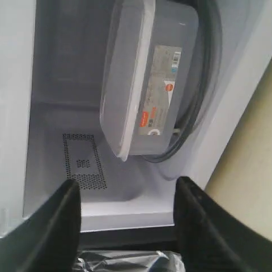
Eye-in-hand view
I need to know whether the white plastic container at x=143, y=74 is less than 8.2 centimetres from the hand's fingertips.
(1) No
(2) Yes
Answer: 1
